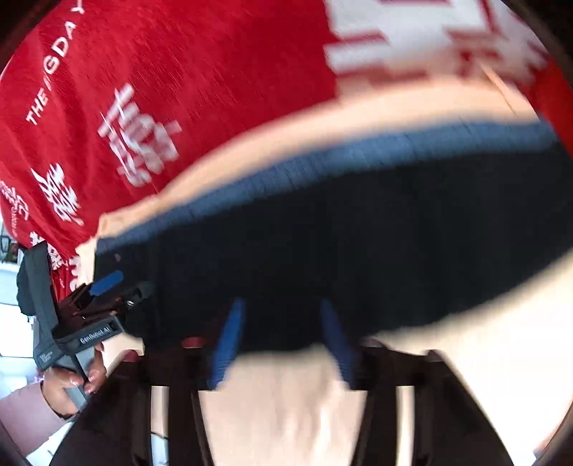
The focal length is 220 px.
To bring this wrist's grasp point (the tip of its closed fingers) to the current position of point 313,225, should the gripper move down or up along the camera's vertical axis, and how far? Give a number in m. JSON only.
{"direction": "up", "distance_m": 0.051}

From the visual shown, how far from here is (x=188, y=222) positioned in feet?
0.826

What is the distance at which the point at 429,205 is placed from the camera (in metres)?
0.140

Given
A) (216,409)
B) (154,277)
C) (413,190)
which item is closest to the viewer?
(413,190)

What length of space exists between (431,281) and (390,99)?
0.561 ft

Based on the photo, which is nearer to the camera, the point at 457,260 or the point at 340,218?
the point at 457,260

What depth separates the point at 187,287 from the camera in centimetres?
23.3

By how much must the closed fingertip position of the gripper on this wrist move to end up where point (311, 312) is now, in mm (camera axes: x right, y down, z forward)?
(21, 16, 33)

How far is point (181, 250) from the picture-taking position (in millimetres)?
250

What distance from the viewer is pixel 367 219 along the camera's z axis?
0.161 metres

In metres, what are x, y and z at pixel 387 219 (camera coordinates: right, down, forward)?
(0.079, -0.018, 0.154)

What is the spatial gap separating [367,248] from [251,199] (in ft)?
0.389

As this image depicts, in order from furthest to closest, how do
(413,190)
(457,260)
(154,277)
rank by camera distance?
(154,277) > (413,190) > (457,260)

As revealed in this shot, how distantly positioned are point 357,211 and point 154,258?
26.9 centimetres

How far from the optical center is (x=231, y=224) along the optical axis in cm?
22.0

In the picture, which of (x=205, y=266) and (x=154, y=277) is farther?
(x=154, y=277)

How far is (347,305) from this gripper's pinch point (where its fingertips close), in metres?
0.052

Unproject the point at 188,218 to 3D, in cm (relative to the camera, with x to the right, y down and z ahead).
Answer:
(-11.5, -2.9, 25.3)

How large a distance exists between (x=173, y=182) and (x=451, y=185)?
0.318 m

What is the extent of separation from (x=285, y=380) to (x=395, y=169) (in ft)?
0.643

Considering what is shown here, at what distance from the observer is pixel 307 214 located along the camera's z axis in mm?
184

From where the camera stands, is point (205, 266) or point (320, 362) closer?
point (320, 362)

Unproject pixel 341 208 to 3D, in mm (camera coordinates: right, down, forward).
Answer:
(47, -28, 172)

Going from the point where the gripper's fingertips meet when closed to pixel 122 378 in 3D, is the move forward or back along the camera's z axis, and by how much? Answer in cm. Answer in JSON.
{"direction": "back", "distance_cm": 7.5}

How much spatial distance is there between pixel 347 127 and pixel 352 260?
12.3 cm

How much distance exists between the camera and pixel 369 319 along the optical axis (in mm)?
142

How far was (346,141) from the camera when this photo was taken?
180 mm
